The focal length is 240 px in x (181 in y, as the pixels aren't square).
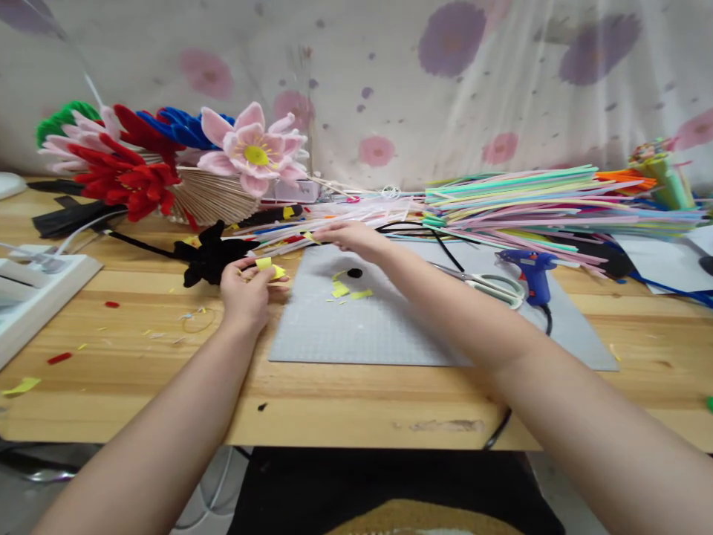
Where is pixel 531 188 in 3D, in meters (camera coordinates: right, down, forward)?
(0.334, -0.200, 0.432)

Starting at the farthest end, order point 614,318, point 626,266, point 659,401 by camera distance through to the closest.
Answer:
point 626,266 > point 614,318 > point 659,401

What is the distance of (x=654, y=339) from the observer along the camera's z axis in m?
0.331

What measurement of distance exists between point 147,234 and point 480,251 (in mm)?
657

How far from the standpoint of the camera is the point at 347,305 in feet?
1.143

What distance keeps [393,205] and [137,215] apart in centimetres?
44.1

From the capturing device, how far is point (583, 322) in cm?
34.4

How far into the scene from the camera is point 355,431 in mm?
244

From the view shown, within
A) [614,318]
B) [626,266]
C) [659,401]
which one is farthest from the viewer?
[626,266]

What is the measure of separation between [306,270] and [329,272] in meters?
0.038

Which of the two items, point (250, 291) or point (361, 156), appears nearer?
point (250, 291)

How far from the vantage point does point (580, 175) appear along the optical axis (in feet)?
1.361

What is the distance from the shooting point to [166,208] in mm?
345

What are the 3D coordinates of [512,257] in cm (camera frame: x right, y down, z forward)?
(26.1, -2.3, 38.1)

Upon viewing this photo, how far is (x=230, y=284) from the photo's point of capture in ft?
0.967

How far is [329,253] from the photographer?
43.2 centimetres

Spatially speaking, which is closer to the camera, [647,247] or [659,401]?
[659,401]

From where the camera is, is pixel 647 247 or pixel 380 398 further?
pixel 647 247

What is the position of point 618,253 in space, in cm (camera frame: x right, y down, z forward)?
(51.4, -3.7, 43.6)

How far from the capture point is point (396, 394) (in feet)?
0.879

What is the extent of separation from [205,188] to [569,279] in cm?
66.4

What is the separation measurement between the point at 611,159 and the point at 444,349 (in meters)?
0.648

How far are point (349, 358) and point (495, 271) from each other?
31.5 centimetres
